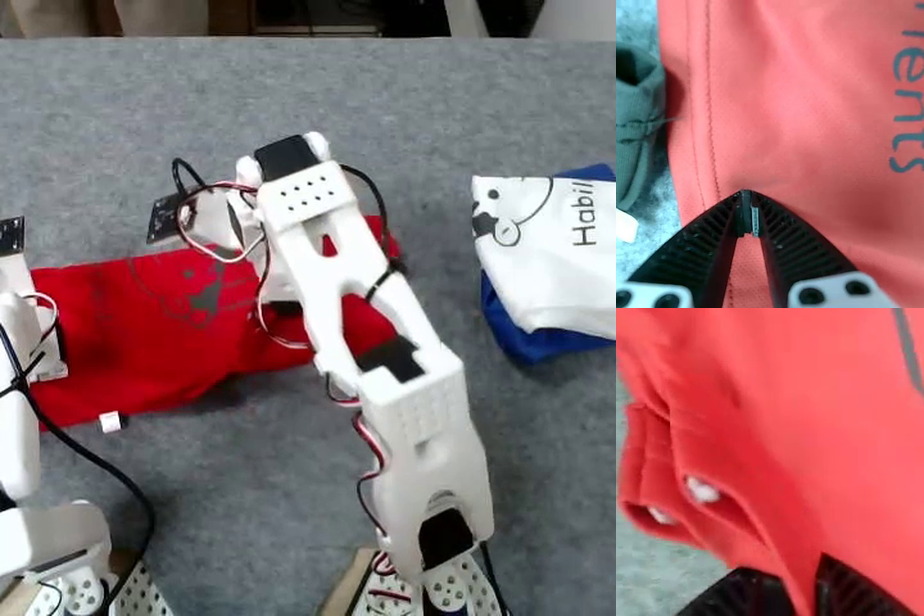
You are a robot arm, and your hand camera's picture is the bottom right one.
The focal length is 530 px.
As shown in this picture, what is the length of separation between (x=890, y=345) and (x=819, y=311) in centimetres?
1.9

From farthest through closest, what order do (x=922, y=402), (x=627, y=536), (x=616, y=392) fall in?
(x=627, y=536)
(x=616, y=392)
(x=922, y=402)

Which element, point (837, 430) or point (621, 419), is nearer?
point (837, 430)

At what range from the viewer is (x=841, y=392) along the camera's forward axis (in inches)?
5.45

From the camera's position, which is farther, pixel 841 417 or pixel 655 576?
pixel 655 576

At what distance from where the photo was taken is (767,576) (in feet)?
0.405

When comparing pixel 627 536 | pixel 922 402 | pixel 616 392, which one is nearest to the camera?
pixel 922 402

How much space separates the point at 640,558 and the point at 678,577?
1.5cm

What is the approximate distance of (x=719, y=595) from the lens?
0.114 meters

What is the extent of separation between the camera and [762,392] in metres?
0.142

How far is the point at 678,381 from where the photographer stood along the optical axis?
13.8 cm

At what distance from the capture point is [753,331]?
0.451 ft

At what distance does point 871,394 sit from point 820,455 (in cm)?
2.2

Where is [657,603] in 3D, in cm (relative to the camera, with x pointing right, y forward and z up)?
(-4.2, 20.4, -5.3)

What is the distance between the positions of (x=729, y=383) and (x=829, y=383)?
2.6 cm

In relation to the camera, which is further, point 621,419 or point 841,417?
point 621,419

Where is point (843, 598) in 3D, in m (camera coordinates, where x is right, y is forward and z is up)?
(0.016, 0.115, -0.030)

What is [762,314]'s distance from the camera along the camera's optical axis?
136mm

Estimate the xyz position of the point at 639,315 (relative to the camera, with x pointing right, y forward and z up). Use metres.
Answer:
(-0.032, 0.139, 0.036)

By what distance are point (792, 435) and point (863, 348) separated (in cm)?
3.0

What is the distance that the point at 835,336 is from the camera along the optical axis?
0.437ft

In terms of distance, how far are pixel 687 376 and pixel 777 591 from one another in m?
0.058

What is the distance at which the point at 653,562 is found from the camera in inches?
7.66
